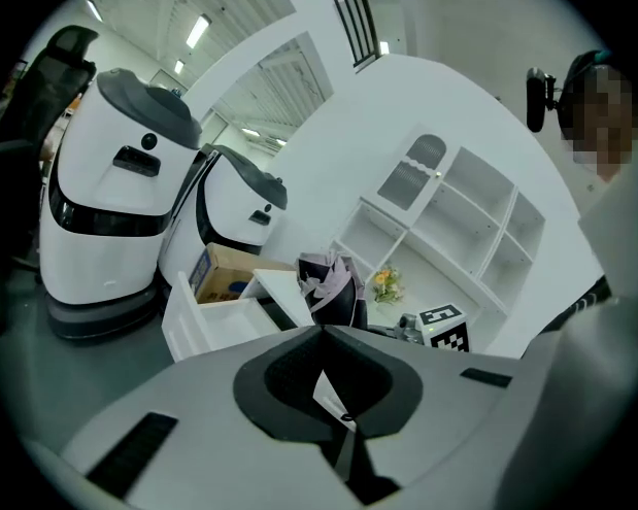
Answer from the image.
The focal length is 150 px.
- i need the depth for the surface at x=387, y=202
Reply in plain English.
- The surface at x=387, y=202 sits about 74.0 centimeters away.
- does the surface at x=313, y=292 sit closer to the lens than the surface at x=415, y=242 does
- Yes.
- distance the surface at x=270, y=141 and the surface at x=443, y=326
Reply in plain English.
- It comes to 623.4 centimeters.
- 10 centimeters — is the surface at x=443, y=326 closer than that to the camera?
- No.
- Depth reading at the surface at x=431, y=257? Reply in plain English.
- 76.3 centimeters from the camera.
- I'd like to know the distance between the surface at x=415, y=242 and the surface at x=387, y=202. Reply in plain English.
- I'd say 27.4 centimeters.
